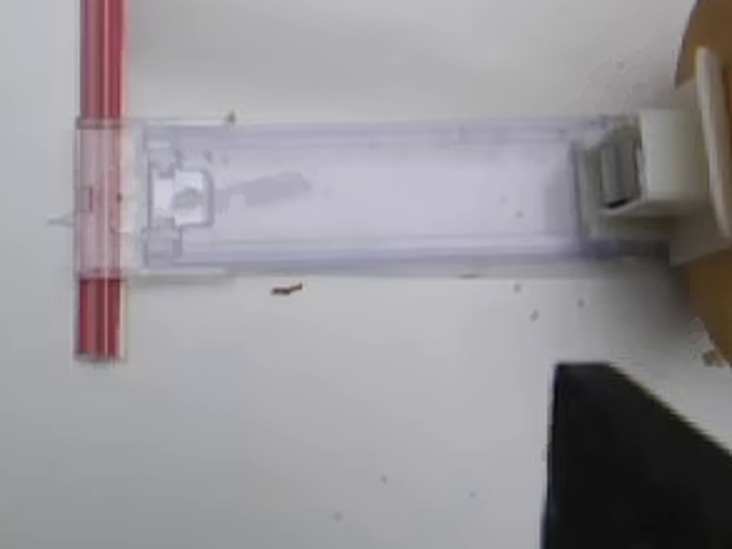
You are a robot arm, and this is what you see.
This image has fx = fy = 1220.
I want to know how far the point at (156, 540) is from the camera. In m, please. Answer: Roughly 0.281 m
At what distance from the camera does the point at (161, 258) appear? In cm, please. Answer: Roughly 28.7 cm
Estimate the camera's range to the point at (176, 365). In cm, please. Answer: Roughly 28.6 cm
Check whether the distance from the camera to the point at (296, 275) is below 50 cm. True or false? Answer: True
